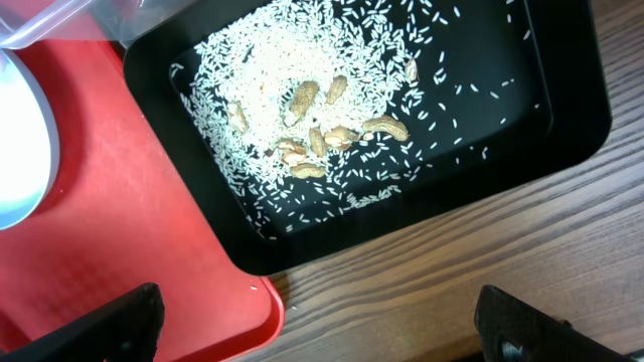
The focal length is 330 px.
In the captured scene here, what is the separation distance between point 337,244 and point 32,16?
0.217 metres

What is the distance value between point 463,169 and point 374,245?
0.095 metres

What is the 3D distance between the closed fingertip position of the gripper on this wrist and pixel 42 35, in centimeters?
17.1

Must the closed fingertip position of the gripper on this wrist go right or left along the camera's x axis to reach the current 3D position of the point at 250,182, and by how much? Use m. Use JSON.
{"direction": "left", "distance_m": 0.056}

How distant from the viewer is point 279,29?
8.93 inches

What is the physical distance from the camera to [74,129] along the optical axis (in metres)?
0.266

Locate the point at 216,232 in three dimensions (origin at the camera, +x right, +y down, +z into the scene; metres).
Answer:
(-0.076, 0.039, 0.241)

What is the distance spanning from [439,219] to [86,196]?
1.001 feet

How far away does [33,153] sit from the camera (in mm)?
273

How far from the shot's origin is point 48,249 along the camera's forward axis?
0.307 metres

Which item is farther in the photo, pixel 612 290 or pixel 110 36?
pixel 612 290

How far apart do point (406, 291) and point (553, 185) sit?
147mm

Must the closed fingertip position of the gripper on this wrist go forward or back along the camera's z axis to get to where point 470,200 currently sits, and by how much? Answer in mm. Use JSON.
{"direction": "forward", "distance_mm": 131}

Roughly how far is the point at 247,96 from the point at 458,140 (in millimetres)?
161

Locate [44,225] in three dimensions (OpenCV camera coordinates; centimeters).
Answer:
(-25.4, 4.2, 29.9)

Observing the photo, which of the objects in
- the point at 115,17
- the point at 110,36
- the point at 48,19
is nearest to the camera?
the point at 48,19

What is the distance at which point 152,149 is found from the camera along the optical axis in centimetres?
26.6

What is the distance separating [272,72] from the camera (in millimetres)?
236

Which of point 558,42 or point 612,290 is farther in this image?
point 612,290

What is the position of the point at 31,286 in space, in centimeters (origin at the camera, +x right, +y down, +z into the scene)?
(-28.7, 10.6, 32.4)

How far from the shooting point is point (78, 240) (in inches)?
11.85

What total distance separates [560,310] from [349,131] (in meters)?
0.247

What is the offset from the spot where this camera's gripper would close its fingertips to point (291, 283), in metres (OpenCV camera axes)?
(-0.025, 0.059, 0.203)

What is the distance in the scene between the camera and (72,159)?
0.275m

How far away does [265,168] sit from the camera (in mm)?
261

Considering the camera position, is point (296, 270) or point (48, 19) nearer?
point (48, 19)

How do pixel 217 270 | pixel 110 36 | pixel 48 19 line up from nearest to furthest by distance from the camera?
pixel 48 19, pixel 110 36, pixel 217 270
